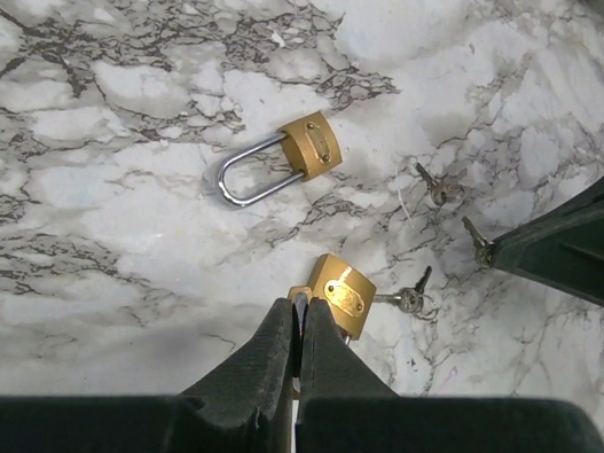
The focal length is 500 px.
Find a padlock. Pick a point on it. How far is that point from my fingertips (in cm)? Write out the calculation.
Where the fingertips would meet: pixel (302, 309), depth ~ 14.9 cm
Padlock: pixel (340, 286), depth ~ 24.9 cm
Forward = object depth - fingertip depth = 24.9 - 14.9 = 10.0 cm
Right of the fingertips ~ 1.4 cm
Down from the fingertips ~ 0.1 cm
Distance = sqrt(forward**2 + right**2 + down**2) = sqrt(10.0**2 + 1.4**2 + 0.1**2) = 10.1 cm
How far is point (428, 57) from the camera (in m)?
0.342
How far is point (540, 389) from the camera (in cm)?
37.4
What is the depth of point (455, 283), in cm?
32.7
